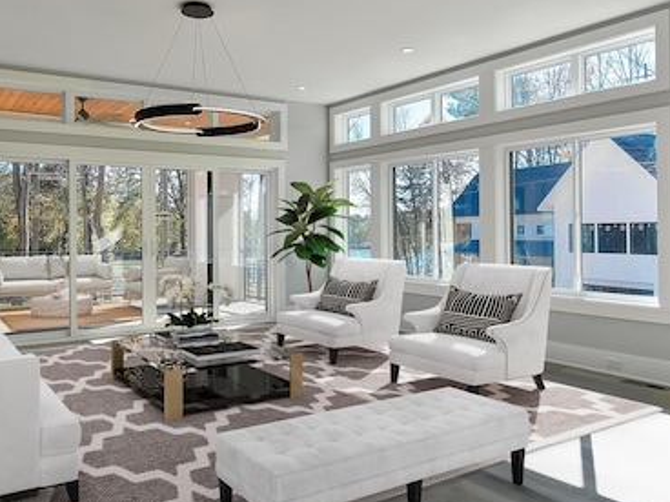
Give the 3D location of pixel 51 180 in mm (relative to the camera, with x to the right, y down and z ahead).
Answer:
(-3339, -826, 6542)

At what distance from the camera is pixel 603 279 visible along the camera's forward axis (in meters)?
5.89

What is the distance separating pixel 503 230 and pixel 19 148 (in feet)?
17.9

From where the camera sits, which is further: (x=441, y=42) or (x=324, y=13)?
(x=441, y=42)

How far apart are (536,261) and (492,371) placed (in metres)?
2.34

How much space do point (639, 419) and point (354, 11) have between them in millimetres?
3797

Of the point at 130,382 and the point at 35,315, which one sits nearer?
the point at 130,382

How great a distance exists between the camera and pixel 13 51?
5680 mm

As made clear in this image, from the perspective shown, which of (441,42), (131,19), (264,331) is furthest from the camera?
(264,331)

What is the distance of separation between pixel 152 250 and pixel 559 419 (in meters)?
4.99

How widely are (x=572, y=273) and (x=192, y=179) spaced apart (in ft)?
15.2

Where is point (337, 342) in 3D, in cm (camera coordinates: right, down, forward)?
(1, 87, 565)

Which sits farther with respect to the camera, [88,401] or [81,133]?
[81,133]

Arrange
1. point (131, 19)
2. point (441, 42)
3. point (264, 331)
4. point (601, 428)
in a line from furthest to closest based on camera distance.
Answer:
point (264, 331), point (441, 42), point (131, 19), point (601, 428)

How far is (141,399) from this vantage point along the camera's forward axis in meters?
4.32

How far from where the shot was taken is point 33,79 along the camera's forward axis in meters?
6.35

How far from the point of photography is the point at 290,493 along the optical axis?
223cm

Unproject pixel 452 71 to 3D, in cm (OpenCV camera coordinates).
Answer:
(134, -209, 703)

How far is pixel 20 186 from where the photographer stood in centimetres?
632

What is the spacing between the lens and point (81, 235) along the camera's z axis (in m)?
6.73

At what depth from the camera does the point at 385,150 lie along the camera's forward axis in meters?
7.98

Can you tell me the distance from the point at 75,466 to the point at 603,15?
5485 mm

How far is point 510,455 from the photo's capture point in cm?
317
